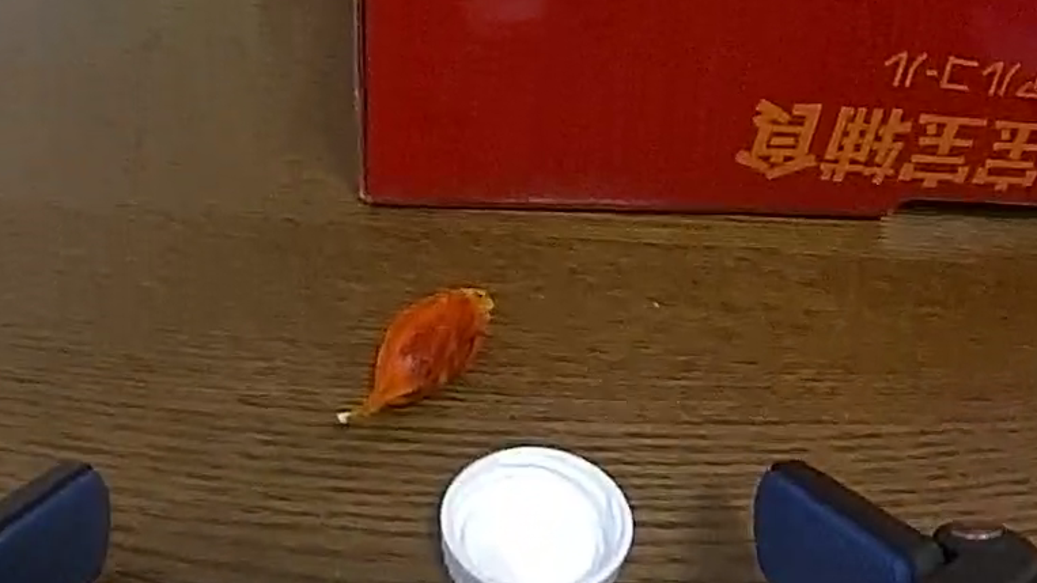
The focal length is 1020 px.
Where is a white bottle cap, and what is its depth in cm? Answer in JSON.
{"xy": [534, 532], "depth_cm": 15.2}
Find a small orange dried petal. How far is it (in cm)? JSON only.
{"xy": [430, 348], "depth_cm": 18.7}
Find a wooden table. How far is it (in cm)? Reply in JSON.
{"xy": [8, 182], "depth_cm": 24.7}
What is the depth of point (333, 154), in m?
0.260
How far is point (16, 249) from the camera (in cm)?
22.5
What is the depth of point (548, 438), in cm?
18.3
